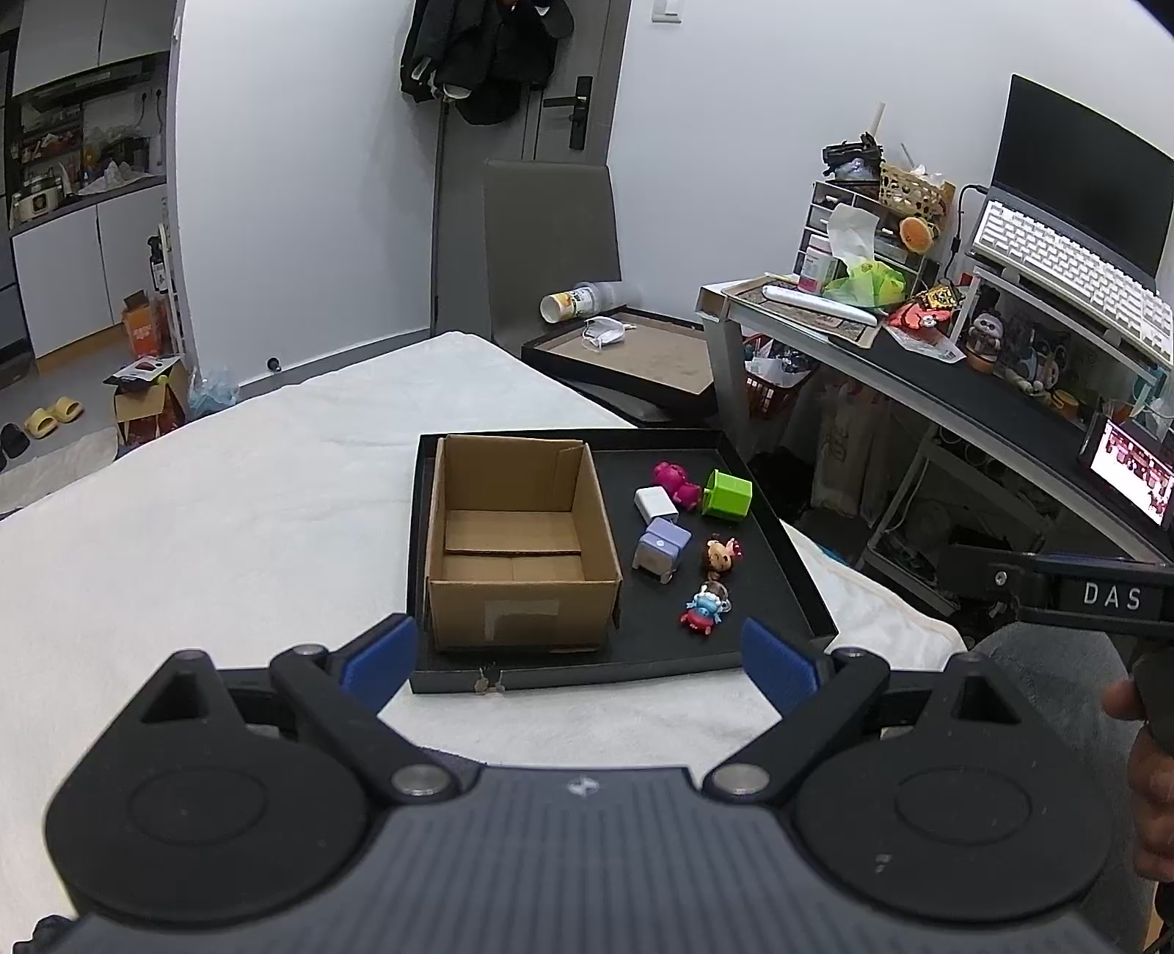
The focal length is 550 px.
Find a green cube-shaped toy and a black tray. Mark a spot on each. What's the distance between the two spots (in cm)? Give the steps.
Green cube-shaped toy: at (727, 494), depth ≈ 64.5 cm
Black tray: at (772, 588), depth ≈ 59.7 cm
Gap across the image ≈ 11.6 cm
Depth gap = 64.5 - 59.7 = 4.8 cm
Straight-line distance = sqrt(gap across the image^2 + depth gap^2) = sqrt(11.6^2 + 4.8^2) = 12.6 cm
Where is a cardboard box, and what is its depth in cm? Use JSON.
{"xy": [519, 564], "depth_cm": 57.1}
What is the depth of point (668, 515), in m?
0.646
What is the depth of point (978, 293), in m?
0.623
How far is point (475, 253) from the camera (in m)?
1.555
